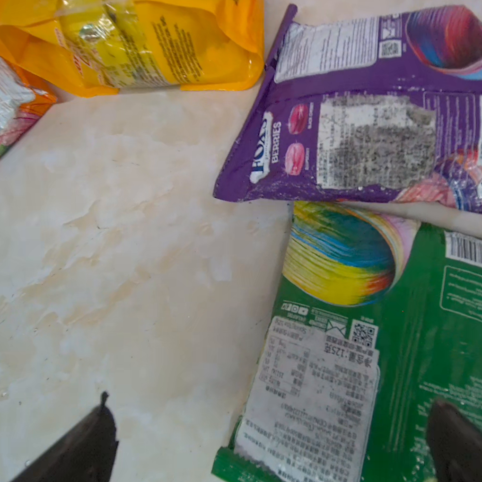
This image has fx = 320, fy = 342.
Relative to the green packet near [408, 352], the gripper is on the left.
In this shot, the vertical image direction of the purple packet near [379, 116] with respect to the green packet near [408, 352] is up.
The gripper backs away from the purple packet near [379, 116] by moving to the left.
